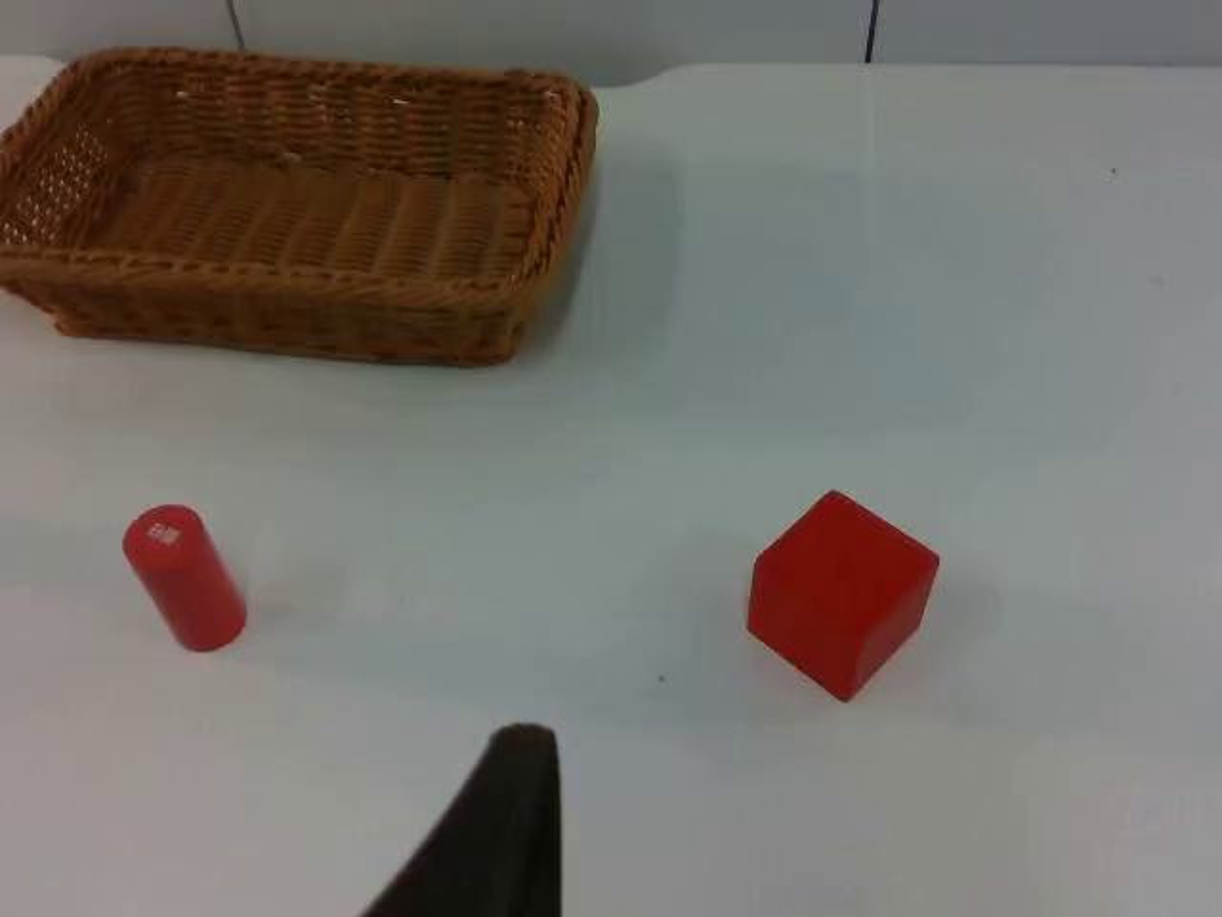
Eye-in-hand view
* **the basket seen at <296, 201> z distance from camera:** 662 mm.
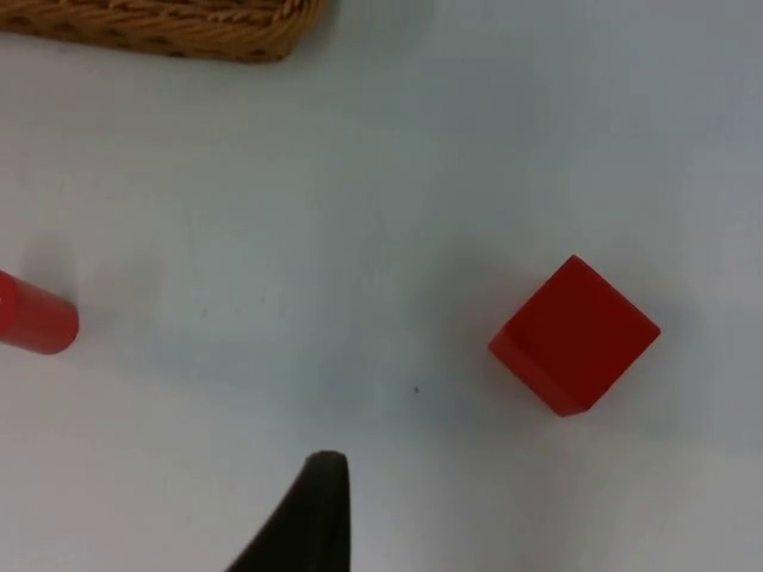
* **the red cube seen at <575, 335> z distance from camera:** 310 mm.
